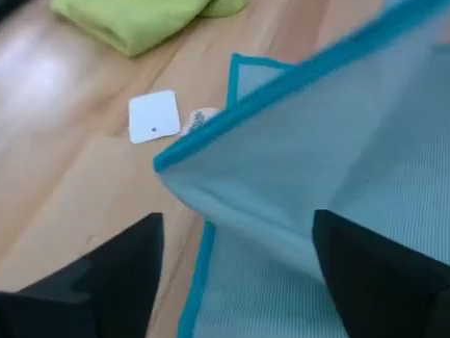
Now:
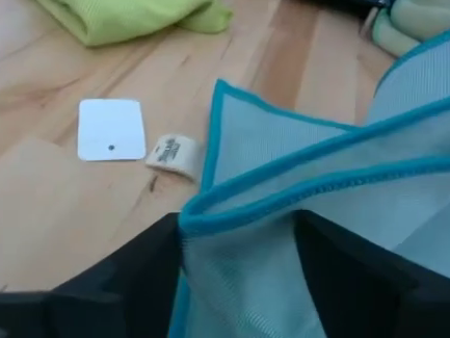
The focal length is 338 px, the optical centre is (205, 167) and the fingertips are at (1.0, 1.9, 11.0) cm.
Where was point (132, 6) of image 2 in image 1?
[157, 13]
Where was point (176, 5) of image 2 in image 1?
[194, 0]
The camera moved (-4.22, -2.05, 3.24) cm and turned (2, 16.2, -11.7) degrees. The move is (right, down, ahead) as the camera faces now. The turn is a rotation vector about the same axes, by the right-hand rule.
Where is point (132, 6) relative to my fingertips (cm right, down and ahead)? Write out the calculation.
Match in image 1: (157, 13)
Lens distortion: small
Corrected for the turn = (157, 13) rotated by (-2, -16.2, 11.7) degrees = (89, 0)
Parallax in x = 89 − 132 = -43 px
Pixels from centre = 89 − 205 = -116 px
Depth = (focal length × move right − pixels from centre × move ahead) ÷ parallax = (338 × (-4.22) − (-116) × 3.24) ÷ (-43) = (-1426.36 − (-375.84)) ÷ (-43) = -1050.52 ÷ (-43) = 24.4 cm
Right of the camera = (x − centre x) × depth ÷ focal length = (132 − 205) × 24.4 ÷ 338 = -5.3 cm
Down from the camera = (y − centre y) × depth ÷ focal length = (6 − 167) × 24.4 ÷ 338 = -11.6 cm
Offset = (right, down, depth) − fingertips = (-5.3, -11.6, 24.4) − (1.0, 1.9, 11.0) = (-6.3, -13.5, 13.4) cm
Between the fingers? no
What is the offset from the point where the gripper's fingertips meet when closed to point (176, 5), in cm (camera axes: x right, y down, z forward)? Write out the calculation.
Match in image 1: (194, 0)
Lens distortion: small
Corrected for the turn = (194, 0) rotated by (-2, -16.2, 11.7) degrees = (131, 0)
Parallax in x = 131 − 176 = -45 px
Pixels from centre = 131 − 205 = -74 px
Depth = (focal length × move right − pixels from centre × move ahead) ÷ parallax = (338 × (-4.22) − (-74) × 3.24) ÷ (-45) = (-1426.36 − (-239.76)) ÷ (-45) = -1186.6 ÷ (-45) = 26.4 cm
Right of the camera ≈ -2.3 cm
Down from the camera ≈ -12.8 cm
Offset = (right, down, depth) − fingertips = (-2.3, -12.8, 26.4) − (1.0, 1.9, 11.0) = (-3.3, -14.7, 15.4) cm
Between the fingers? no
